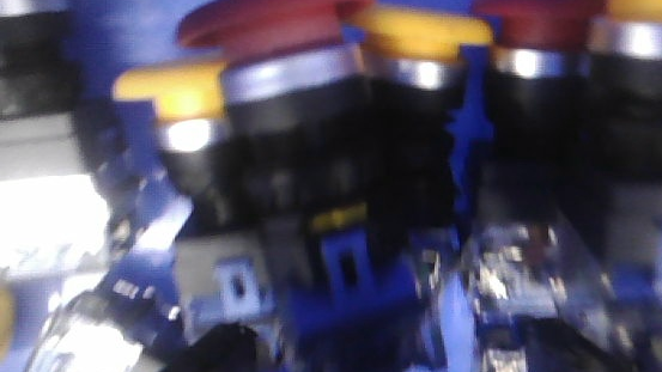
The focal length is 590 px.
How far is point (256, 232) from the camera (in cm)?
13.0
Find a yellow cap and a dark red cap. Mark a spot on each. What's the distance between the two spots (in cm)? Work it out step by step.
Yellow cap: pixel (400, 31), depth ≈ 12.8 cm
Dark red cap: pixel (267, 22), depth ≈ 10.4 cm
Offset in the image plane ≈ 2.5 cm
Depth offset = 12.8 − 10.4 = 2.4 cm
Straight-line distance = √(offset in the image plane² + depth offset²) = √(2.5² + 2.4²) = 3.5 cm
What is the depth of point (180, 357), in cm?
9.6
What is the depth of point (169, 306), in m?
0.171
